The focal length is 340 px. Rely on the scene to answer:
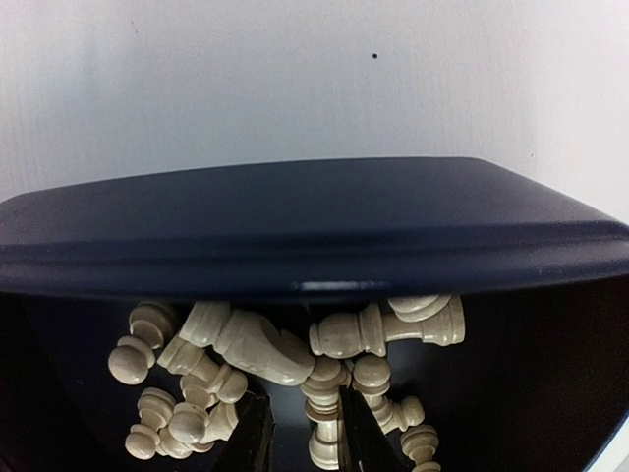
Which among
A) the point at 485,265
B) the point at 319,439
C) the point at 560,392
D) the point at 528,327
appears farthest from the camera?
the point at 319,439

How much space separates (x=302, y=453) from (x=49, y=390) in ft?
0.379

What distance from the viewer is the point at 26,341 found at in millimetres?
101

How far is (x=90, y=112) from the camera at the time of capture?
79 mm

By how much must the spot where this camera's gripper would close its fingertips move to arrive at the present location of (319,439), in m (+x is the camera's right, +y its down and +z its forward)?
(0.005, 0.018, 0.010)

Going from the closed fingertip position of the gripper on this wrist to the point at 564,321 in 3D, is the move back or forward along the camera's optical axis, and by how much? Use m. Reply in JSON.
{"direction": "back", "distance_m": 0.030}

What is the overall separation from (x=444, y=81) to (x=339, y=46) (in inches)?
1.09

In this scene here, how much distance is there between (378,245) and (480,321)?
85 mm

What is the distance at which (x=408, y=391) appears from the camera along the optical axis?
0.109m

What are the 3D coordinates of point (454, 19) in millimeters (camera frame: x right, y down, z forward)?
(37, -55, 68)

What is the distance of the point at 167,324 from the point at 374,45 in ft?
0.311

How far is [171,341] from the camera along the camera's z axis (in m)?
0.088

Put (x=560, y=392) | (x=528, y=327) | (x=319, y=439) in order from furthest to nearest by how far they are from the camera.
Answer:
(x=319, y=439), (x=528, y=327), (x=560, y=392)

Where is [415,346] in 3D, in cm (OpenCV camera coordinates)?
(3.5, 3.5, 10.1)

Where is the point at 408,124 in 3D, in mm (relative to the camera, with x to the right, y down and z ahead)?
(25, -28, 79)

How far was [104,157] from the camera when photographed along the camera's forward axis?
84 mm

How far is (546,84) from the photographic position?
0.237 ft

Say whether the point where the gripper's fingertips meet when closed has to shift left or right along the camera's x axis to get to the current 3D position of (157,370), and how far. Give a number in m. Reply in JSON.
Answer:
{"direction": "left", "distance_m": 0.054}

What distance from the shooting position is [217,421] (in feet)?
0.323

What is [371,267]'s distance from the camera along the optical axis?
3.0 cm

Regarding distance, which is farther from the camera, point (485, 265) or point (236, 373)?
point (236, 373)

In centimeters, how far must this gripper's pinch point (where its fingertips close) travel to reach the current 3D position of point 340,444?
1.8

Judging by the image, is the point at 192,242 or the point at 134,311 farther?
the point at 134,311

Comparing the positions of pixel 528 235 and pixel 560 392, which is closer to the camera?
pixel 528 235

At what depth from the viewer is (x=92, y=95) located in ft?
0.252

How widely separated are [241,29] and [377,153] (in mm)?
47

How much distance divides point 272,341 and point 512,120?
8.9 cm
